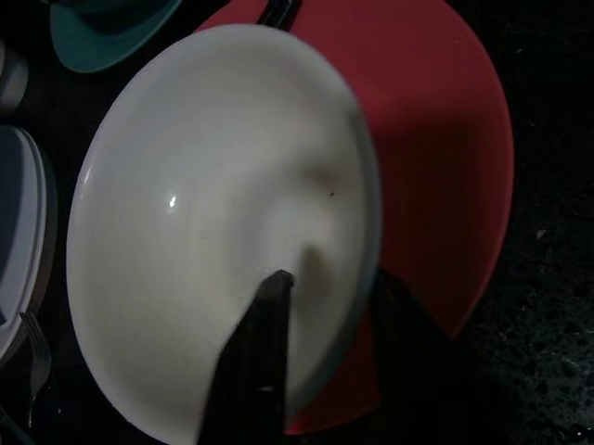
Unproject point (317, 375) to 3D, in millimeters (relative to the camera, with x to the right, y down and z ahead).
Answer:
(4, 39, 90)

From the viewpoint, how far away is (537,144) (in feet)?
0.410

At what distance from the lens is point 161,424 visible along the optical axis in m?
0.111

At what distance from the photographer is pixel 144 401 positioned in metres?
0.121

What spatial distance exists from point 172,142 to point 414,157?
0.097 metres

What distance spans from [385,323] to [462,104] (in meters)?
0.086

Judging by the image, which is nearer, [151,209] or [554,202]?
[554,202]

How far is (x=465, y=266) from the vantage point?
0.120 meters

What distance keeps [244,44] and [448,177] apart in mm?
79

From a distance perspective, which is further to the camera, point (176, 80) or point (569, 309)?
point (176, 80)

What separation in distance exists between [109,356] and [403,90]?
0.485 ft

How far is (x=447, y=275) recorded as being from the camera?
12.3 centimetres

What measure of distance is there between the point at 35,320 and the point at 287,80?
287 millimetres

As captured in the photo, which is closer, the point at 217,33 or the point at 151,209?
the point at 217,33

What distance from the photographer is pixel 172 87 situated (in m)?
0.141

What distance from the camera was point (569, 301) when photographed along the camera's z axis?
0.115 metres

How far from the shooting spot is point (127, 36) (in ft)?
0.829

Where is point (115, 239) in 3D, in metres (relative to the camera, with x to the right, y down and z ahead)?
(-0.079, 0.010, 0.158)

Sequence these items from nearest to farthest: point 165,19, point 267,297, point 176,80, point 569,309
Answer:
point 267,297
point 569,309
point 176,80
point 165,19

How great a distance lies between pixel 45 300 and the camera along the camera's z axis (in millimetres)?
289

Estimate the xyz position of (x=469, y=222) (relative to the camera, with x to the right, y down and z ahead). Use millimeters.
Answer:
(54, 2, 121)

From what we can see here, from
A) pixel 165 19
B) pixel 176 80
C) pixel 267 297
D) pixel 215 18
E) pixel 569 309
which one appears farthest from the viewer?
pixel 165 19

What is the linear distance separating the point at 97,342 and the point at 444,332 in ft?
0.405
